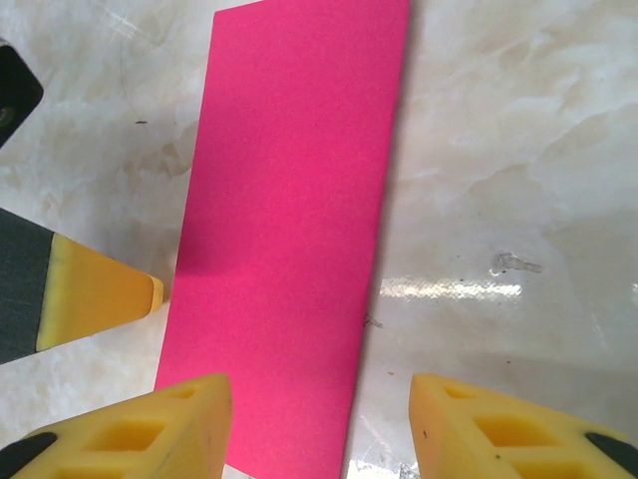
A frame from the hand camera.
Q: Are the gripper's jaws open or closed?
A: Open
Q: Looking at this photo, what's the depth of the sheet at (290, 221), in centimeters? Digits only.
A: 16.2
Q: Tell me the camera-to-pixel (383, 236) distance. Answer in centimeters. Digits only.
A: 14.4
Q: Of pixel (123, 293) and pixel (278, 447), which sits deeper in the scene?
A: pixel (278, 447)
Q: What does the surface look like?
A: Shiny, pale and marbled
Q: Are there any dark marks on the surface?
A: Yes, there are a few small dark marks on it.
